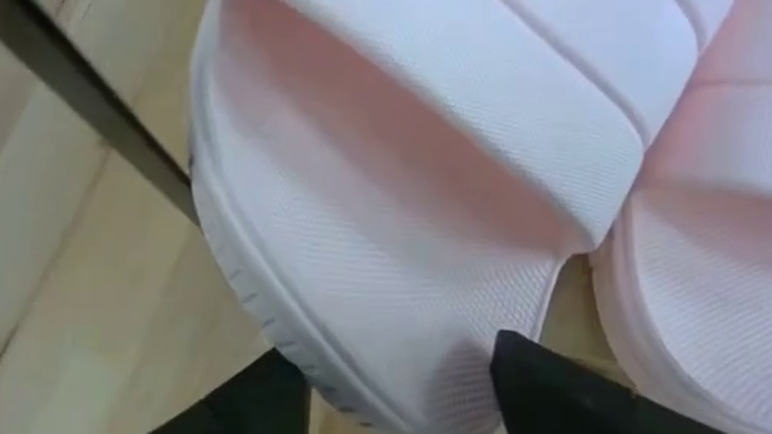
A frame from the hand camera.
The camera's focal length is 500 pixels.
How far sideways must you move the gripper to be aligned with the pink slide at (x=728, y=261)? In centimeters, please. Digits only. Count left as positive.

-8.2

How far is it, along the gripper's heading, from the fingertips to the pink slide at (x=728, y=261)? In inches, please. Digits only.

0.9

